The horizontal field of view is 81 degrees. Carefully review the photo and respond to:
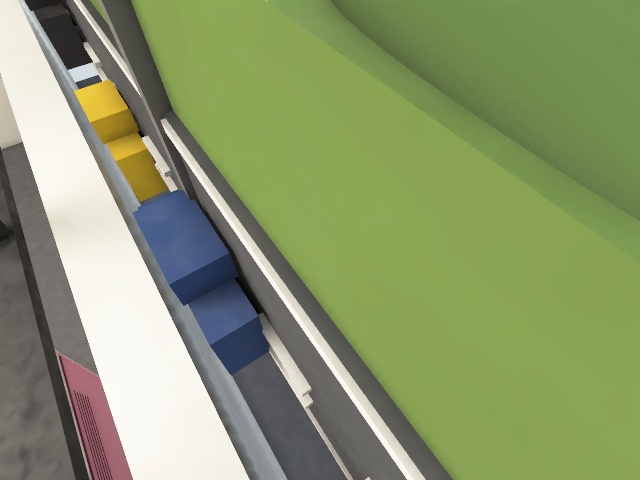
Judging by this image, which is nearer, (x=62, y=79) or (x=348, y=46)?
(x=348, y=46)

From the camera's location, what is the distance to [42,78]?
3.332 feet

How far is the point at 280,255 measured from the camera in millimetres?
266

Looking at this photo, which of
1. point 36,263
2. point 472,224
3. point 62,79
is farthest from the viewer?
point 36,263

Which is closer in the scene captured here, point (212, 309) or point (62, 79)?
point (212, 309)

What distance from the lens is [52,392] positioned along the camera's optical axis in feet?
1.746

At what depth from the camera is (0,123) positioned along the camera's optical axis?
7.262 ft

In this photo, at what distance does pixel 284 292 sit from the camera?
0.254m

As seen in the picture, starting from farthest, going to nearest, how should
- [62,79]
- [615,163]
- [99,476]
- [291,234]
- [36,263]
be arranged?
[36,263]
[62,79]
[99,476]
[291,234]
[615,163]

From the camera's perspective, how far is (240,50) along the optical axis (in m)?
0.154

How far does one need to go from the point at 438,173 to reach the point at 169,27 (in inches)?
8.65

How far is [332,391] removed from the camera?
30.4cm

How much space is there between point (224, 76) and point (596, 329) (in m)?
0.182

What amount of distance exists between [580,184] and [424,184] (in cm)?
3.4

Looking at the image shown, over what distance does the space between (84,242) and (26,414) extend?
0.960ft

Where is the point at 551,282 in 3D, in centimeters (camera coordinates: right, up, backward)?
(4.6, -0.9, -7.5)

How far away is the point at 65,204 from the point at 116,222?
126 mm

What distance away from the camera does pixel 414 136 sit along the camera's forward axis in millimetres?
89

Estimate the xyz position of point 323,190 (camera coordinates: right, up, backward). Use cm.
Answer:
(0.1, 2.0, -15.0)

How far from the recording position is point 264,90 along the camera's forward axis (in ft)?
0.500

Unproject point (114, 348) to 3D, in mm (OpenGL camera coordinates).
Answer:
(-311, -164, -569)

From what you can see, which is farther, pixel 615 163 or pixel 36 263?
pixel 36 263

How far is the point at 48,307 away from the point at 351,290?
1.942 meters
